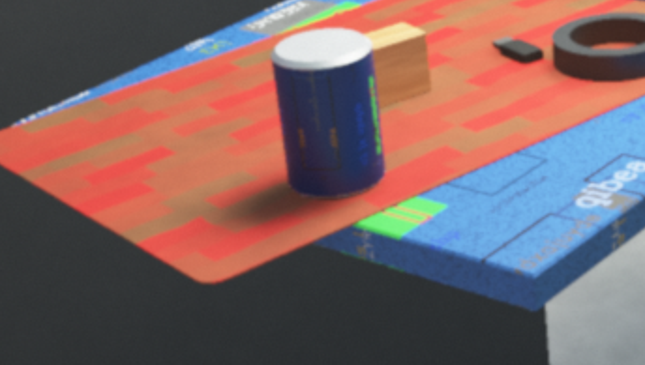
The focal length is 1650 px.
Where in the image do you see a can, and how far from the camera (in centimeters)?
(329, 113), 118.3 centimeters

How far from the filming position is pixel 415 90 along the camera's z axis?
137.8 centimetres

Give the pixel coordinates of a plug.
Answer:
[518, 51]

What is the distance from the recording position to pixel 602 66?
1356 millimetres

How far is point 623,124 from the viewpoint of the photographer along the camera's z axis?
4.212 ft

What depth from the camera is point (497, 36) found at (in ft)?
4.89

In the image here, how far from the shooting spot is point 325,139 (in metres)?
1.19

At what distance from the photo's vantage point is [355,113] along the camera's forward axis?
3.901 ft

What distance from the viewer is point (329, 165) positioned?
1200 millimetres

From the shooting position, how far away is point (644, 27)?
1419mm

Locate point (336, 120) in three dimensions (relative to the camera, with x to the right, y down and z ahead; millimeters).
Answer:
(10, -44, 1186)
